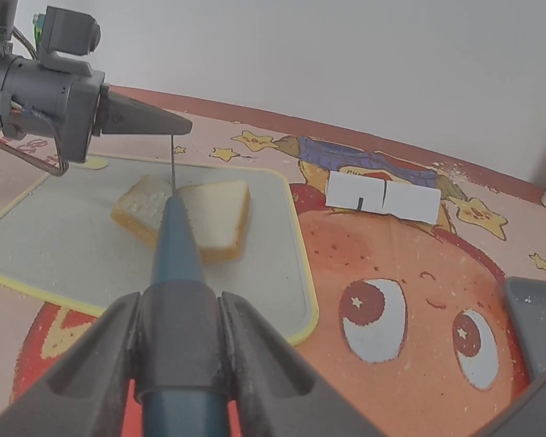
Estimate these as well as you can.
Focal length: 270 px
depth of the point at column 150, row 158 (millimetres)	284
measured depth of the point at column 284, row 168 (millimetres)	329
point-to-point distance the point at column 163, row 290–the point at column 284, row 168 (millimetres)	264
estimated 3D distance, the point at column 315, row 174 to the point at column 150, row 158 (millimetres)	195
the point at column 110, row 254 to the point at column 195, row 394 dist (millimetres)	142
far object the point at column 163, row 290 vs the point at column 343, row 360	point at column 343, row 360
